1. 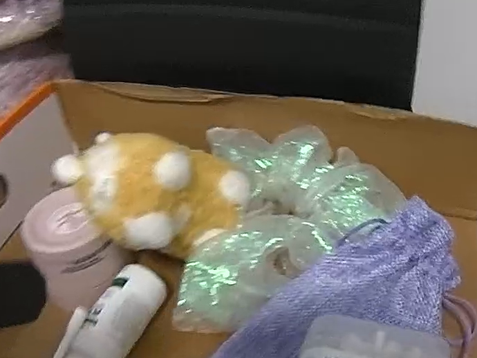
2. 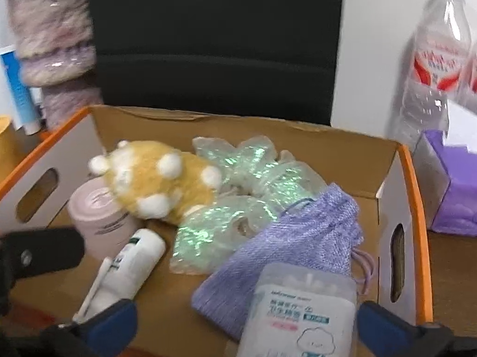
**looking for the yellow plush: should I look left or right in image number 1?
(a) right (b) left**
b

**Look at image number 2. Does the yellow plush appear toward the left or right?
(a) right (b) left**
b

